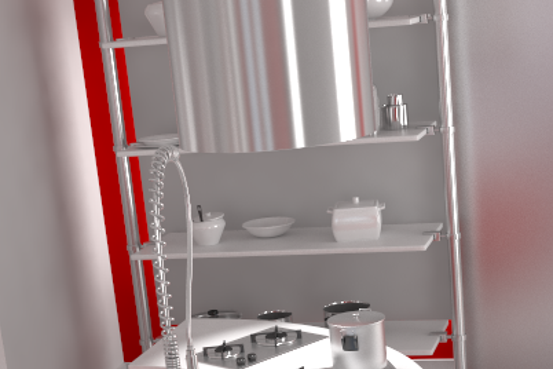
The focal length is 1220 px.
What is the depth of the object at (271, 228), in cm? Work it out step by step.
Edge pixels: (242, 226), (295, 220)
Real size: about 26.9 cm
Size in the image = sqrt((295 - 242)^2 + (226 - 220)^2) = 53 px
Distance from the camera = focal length * real size / size in the image = 1220 * 26.9 / 53 = 619.2 cm
